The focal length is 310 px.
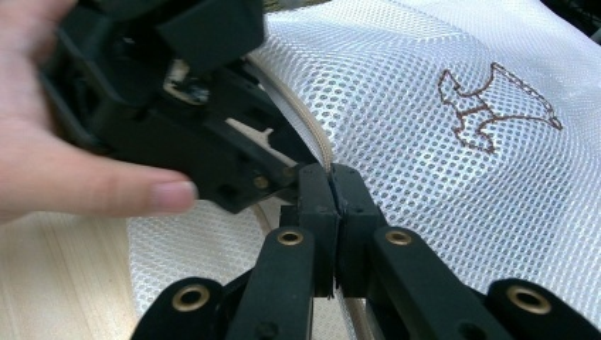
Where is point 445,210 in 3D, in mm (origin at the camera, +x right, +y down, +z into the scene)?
(74, 20, 154)

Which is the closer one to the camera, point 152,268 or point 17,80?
point 17,80

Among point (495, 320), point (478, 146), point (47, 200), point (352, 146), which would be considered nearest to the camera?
point (495, 320)

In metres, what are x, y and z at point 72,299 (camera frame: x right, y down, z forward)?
(-0.125, 0.071, 0.168)

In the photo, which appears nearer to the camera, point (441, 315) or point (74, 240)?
point (441, 315)

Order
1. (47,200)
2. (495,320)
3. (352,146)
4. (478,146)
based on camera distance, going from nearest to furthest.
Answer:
(495,320) → (47,200) → (352,146) → (478,146)

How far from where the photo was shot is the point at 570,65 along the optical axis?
30.0 cm

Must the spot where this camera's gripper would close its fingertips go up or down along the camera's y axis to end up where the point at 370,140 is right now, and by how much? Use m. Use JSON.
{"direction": "up", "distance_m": 0.023}

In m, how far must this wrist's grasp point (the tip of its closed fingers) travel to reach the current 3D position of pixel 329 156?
0.032

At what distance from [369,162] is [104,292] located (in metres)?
0.162

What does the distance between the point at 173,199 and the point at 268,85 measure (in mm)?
79

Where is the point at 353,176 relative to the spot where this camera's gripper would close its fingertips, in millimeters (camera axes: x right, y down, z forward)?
(13, -6, 11)

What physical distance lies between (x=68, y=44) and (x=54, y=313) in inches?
6.18

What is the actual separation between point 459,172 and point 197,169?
0.130m

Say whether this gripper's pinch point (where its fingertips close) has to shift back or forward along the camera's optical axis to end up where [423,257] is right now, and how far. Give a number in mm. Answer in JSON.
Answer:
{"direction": "back", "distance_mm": 32}

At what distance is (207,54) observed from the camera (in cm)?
8.0

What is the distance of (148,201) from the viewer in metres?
0.091

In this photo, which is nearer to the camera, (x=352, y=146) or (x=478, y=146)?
(x=352, y=146)

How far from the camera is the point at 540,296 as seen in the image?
0.070m

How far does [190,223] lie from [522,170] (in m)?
0.196

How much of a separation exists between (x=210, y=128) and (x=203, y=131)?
2.3 cm

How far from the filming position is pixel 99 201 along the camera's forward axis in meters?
0.085

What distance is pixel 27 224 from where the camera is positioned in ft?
0.608

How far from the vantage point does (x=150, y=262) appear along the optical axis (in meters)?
0.171

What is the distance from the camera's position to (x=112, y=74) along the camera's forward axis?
7.9cm

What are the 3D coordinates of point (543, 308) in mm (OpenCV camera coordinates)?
(54, 30, 67)

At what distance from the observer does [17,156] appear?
7.8 centimetres
